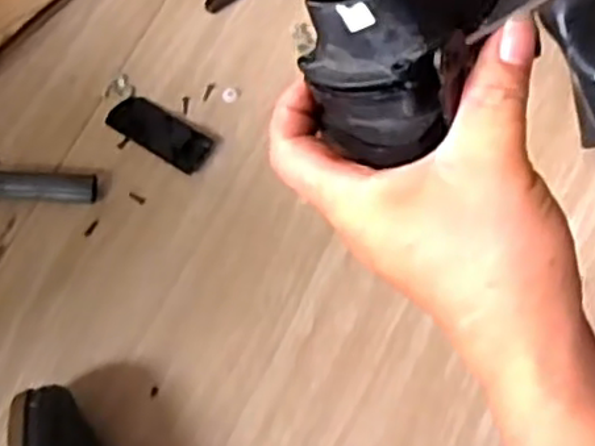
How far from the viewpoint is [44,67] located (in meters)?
0.764

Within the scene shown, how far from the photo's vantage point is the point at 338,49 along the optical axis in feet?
0.990

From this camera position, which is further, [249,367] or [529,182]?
[249,367]

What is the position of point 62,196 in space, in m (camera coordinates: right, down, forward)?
(-0.205, -0.023, 0.724)

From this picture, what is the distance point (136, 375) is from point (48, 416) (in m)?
0.088

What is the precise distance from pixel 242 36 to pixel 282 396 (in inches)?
13.07

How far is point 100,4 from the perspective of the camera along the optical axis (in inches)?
30.33

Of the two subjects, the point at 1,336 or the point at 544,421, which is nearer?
the point at 544,421

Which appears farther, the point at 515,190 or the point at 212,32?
the point at 212,32

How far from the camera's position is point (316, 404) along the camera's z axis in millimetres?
695

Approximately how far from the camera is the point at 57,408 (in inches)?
25.55

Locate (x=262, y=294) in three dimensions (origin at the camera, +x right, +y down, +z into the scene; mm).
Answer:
(-30, 60, 718)

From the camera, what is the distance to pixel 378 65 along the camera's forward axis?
298mm

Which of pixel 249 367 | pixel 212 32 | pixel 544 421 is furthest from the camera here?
pixel 212 32

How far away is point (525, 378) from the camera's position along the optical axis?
0.286 meters

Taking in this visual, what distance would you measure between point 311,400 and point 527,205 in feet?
1.451

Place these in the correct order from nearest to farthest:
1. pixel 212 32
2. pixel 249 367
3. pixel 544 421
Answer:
pixel 544 421 < pixel 249 367 < pixel 212 32

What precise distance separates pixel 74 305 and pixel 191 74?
23.4 centimetres

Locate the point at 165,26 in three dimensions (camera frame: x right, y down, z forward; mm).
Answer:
(-125, -185, 774)

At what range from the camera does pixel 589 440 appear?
0.279m

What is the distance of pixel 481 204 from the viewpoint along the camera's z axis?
286 millimetres

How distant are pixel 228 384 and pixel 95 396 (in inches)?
4.34

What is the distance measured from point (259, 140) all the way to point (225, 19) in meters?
0.129
